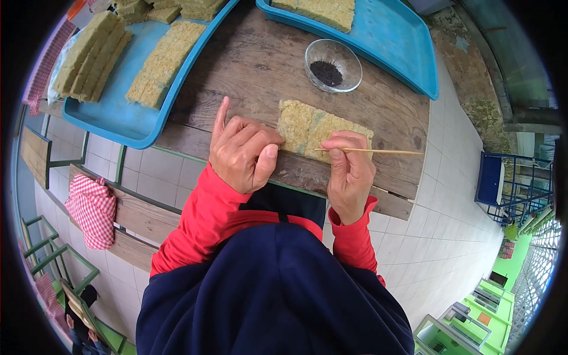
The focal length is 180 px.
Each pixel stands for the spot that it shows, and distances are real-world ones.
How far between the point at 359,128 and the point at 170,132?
28.3 centimetres

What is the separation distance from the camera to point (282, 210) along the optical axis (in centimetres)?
44.1

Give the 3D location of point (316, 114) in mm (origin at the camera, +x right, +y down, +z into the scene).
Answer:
(38, -92, 243)

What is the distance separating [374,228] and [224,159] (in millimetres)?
1300

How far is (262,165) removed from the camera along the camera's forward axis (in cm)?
18.9

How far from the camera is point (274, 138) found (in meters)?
0.203

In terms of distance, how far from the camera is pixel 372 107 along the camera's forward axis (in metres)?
0.285

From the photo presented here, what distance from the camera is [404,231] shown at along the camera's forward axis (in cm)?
130.8

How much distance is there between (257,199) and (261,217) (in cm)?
5.7

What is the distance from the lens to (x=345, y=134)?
0.732 feet

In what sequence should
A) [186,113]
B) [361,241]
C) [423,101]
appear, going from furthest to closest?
[423,101] > [361,241] > [186,113]

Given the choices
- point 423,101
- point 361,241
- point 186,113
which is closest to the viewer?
point 186,113

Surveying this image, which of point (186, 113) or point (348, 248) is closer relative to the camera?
point (186, 113)

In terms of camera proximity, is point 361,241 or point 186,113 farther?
point 361,241

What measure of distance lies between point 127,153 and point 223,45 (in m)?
1.033

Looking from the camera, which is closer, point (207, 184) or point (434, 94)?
point (207, 184)

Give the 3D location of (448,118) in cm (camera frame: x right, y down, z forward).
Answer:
(184.6, -70.9, 139.8)

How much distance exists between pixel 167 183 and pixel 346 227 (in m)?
0.925

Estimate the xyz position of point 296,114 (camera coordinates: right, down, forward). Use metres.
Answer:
(0.010, -0.089, 0.236)

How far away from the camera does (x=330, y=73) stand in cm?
25.2

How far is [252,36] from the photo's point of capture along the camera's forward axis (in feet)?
0.732

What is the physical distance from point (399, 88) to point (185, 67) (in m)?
0.388

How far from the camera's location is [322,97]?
0.262 m
